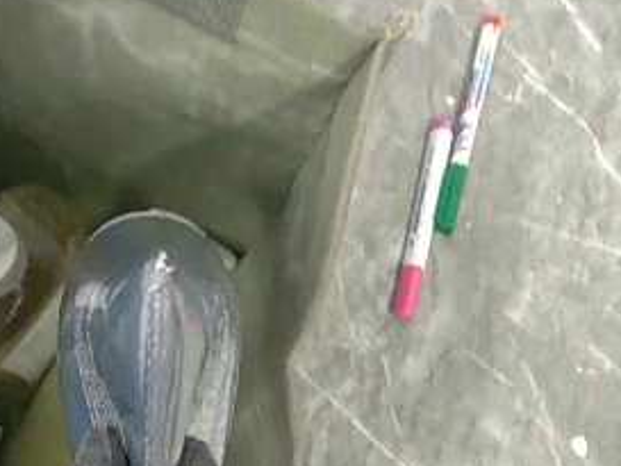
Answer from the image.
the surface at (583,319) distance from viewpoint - 543 mm
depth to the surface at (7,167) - 426 mm
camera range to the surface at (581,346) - 538 mm
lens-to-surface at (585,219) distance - 562 mm
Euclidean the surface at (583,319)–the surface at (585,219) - 61 mm
